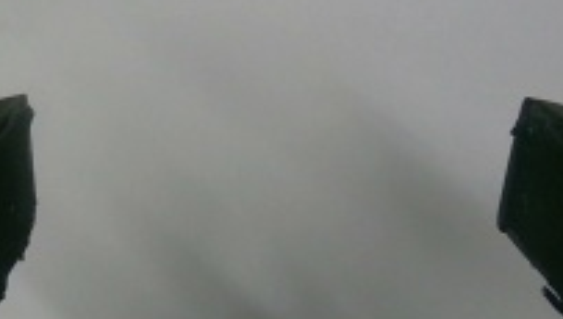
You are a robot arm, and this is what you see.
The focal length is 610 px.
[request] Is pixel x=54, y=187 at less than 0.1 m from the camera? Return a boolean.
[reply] False
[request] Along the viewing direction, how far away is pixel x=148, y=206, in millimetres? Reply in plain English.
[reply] The camera is separated from pixel x=148, y=206 by 180 mm.
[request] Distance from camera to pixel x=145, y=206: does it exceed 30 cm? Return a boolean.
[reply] False
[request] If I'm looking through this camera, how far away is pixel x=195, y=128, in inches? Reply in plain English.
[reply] The camera sees pixel x=195, y=128 at a depth of 7.5 in.
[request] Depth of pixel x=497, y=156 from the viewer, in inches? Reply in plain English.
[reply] From the lens, pixel x=497, y=156 is about 7.5 in away.
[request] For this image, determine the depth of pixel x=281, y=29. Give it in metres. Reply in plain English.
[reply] The range from the camera to pixel x=281, y=29 is 0.208 m.
